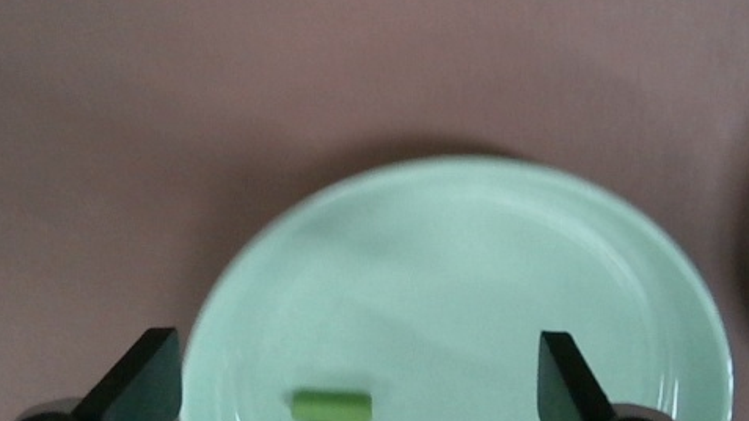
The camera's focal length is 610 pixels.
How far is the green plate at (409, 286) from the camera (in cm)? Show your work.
Real span ≈ 18.4 cm
Edges: (195, 331), (723, 331)
Apparent span = 723 − 195 = 528 px
Distance = focal length × real span / apparent span = 610 × 18.4 / 528 = 21.3 cm
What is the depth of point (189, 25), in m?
0.21
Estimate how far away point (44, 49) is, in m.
0.21
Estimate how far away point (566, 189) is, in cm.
20.3
